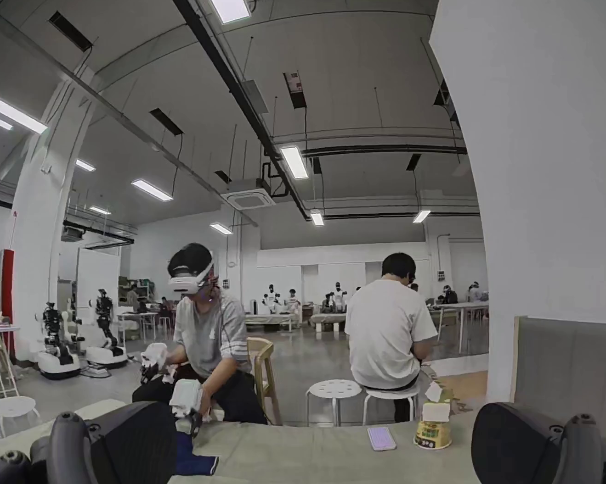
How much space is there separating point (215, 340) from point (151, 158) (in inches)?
296.08

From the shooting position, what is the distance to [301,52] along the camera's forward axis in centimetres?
414.0

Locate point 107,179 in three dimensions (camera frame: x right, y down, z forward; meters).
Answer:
(-6.593, -2.368, 7.226)

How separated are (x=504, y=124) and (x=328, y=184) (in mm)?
8419

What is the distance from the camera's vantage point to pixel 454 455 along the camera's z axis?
0.492 metres

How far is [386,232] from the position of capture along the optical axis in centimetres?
888.1

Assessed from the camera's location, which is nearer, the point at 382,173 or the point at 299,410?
the point at 299,410

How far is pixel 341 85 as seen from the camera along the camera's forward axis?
499.7 cm

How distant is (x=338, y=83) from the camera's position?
4.965 metres

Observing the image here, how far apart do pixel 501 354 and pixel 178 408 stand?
1.554m

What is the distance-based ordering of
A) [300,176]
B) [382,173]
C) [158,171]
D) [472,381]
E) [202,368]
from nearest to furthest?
[202,368] < [472,381] < [300,176] < [158,171] < [382,173]

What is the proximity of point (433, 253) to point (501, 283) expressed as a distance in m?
8.130

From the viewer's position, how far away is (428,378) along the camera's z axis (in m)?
2.405

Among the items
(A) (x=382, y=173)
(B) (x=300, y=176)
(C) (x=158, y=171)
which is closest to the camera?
(B) (x=300, y=176)

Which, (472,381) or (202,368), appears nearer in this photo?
(202,368)

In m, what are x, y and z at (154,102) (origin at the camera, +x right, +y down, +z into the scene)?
(-3.399, -3.300, 4.903)

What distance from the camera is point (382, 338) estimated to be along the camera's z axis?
1.163 m

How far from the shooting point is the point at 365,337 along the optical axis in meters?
1.223

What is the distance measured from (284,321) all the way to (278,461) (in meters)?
7.625

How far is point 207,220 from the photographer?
31.671 feet

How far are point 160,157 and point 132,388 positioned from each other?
6493 millimetres

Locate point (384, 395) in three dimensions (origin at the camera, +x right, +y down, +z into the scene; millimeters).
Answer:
(411, 775, 1120)
